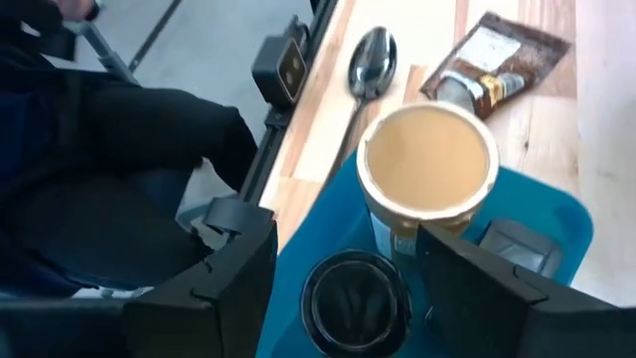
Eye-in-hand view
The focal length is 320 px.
Q1. whats the distance gripper tips -> the tan-lidded jar seen at x=427, y=159
Answer in cm. Reply in plain English.
A1. I'd put it at 5.3 cm.

Q2. Move the jaws to point at the dark metal spoon seen at x=374, y=58: how far each way, in cm? Reply in plain English.
A2. 3.9 cm to the right and 5.7 cm up should do it.

Q3. Distance from the jaw tips to the dark metal spoon seen at x=374, y=58 along the approach axis, in cm? Reply in plain English.
A3. Approximately 21.1 cm.

